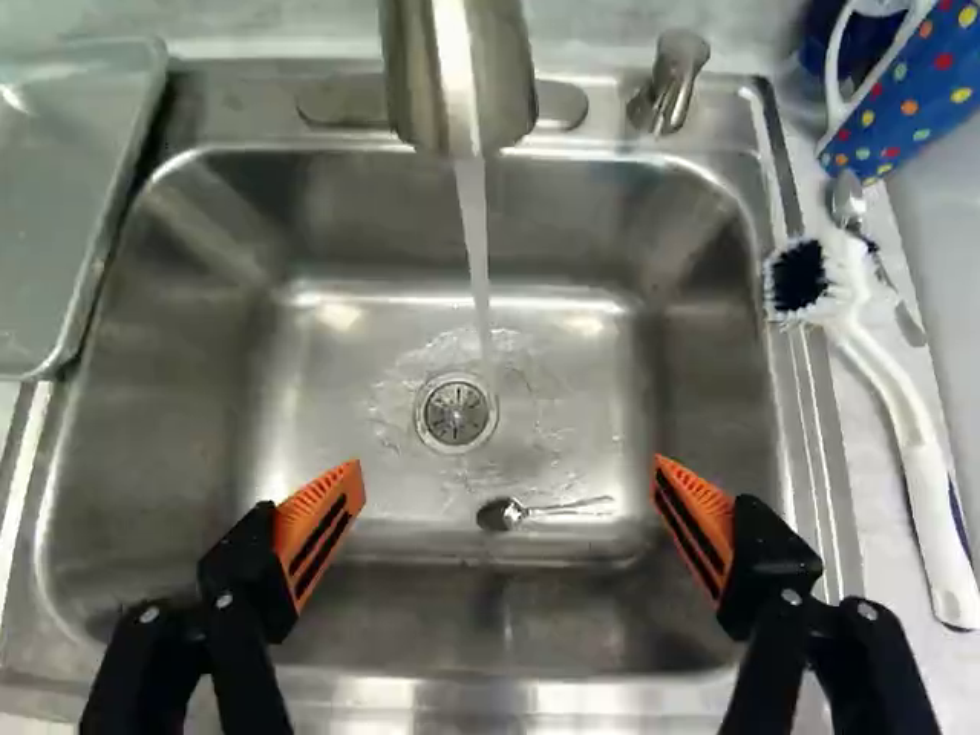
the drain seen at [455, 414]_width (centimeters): 9.9
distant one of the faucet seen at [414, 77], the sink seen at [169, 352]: sink
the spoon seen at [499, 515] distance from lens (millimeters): 462
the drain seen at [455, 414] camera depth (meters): 0.493
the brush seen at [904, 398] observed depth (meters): 0.259
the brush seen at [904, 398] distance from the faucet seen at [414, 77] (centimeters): 36.8
